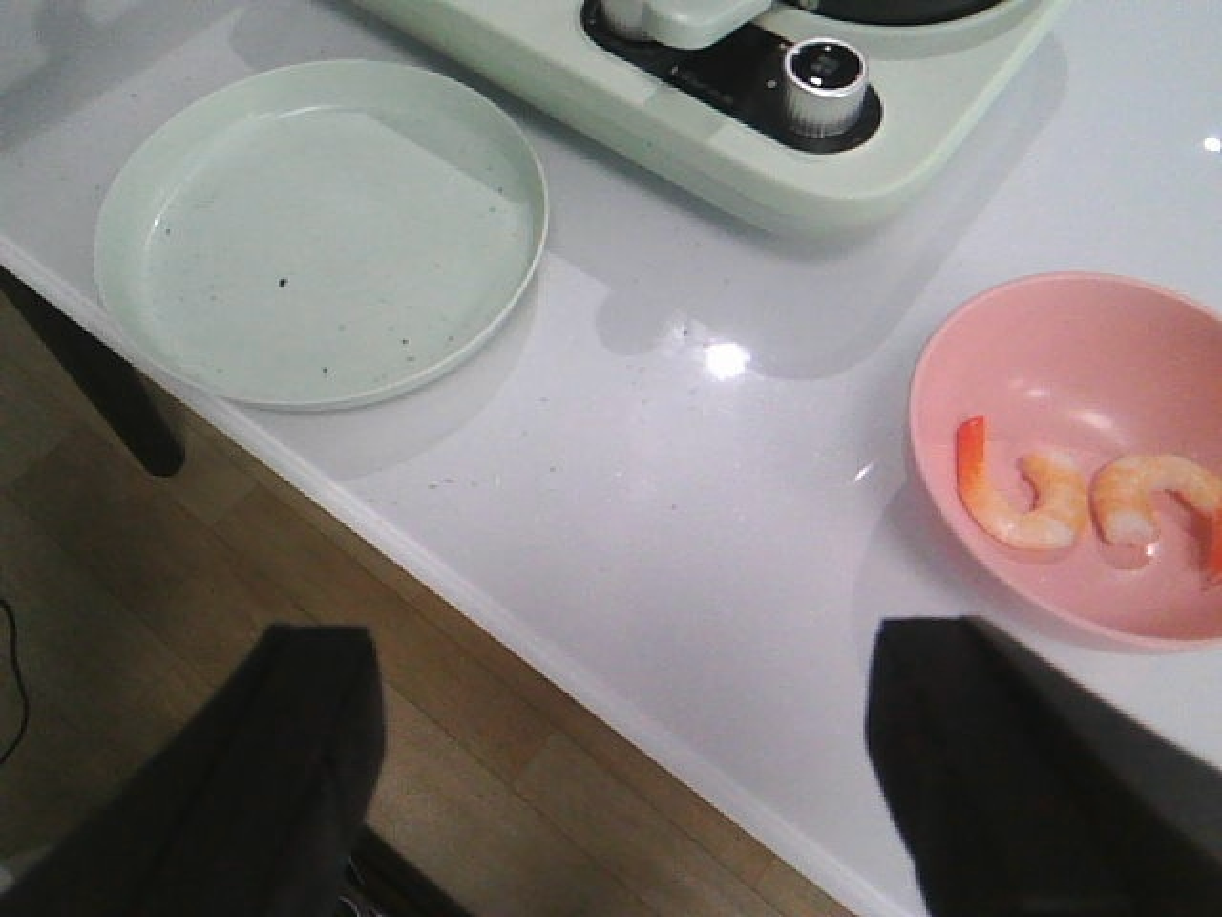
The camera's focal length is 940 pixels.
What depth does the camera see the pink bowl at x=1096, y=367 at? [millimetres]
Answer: 347 mm
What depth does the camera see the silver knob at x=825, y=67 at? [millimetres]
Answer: 350 mm
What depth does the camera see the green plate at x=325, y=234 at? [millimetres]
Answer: 407 mm
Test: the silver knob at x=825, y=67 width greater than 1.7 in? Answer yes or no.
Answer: no
